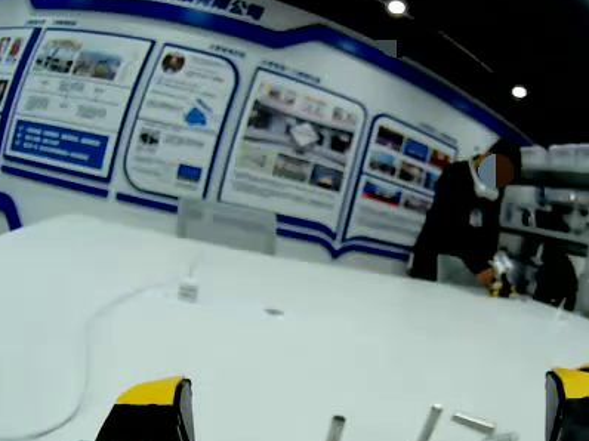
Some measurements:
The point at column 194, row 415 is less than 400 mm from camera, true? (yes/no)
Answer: Yes
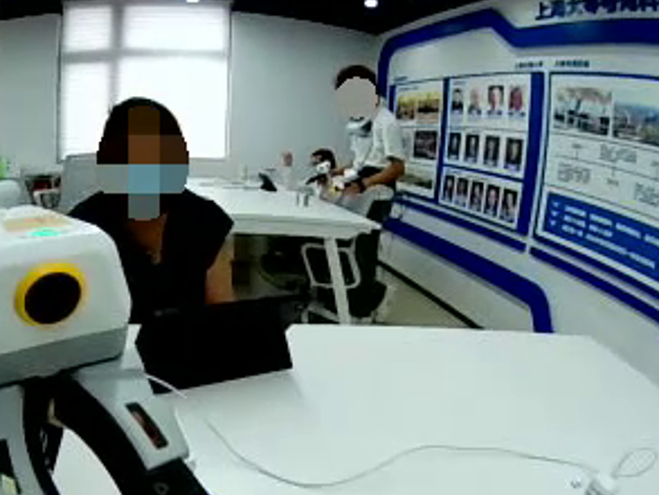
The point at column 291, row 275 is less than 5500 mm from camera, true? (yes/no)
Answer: Yes
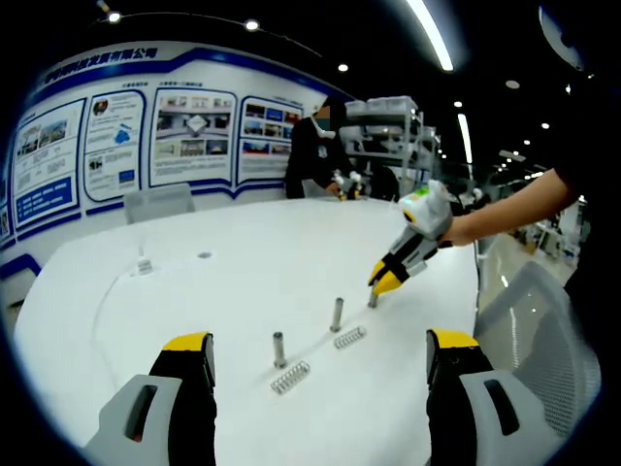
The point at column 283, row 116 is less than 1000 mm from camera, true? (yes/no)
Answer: No
